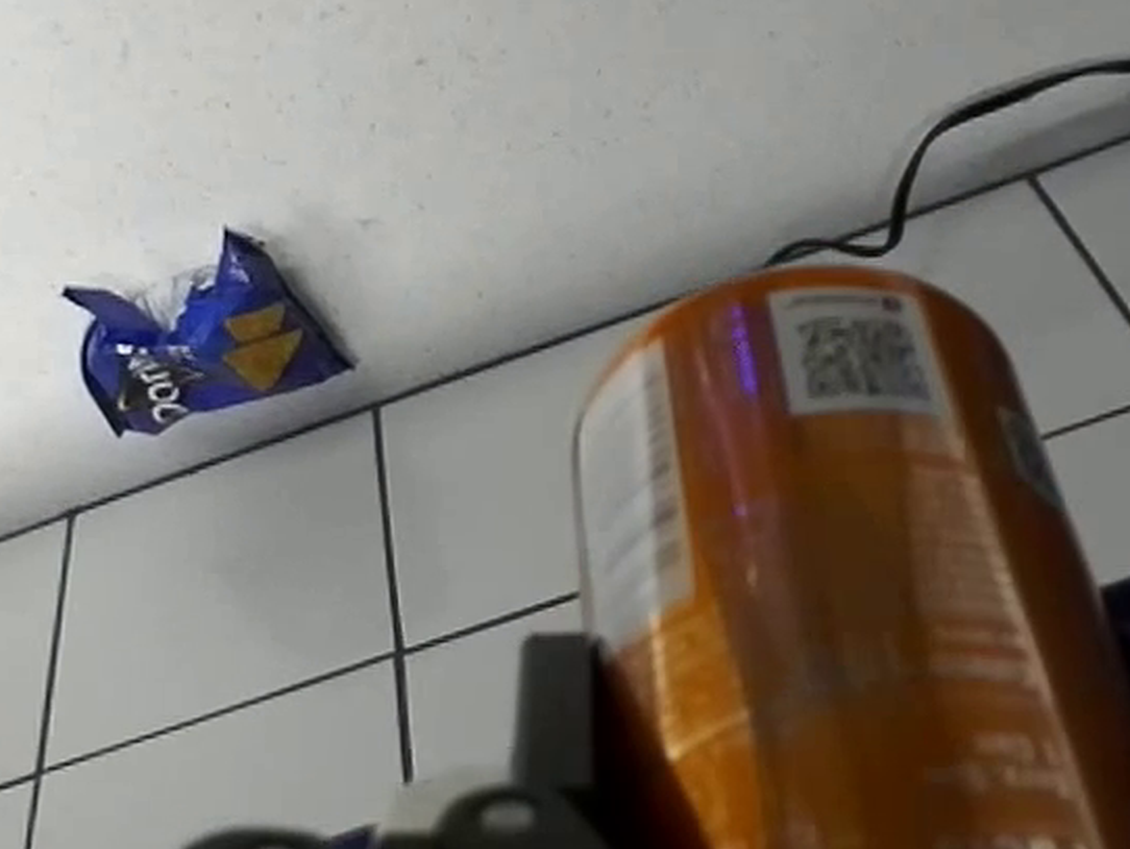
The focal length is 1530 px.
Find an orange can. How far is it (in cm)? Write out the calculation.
Pixel: (839, 583)
Opposite edges: (644, 764), (1102, 613)
Apparent size = √((1102 − 644)² + (764 − 613)²) = 482 px
Actual size ≈ 4.5 cm
Depth = focal length × actual size ÷ apparent size = 1530 × 4.5 ÷ 482 = 14.3 cm
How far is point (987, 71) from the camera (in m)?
0.809
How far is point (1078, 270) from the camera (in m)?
0.792
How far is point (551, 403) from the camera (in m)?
0.855
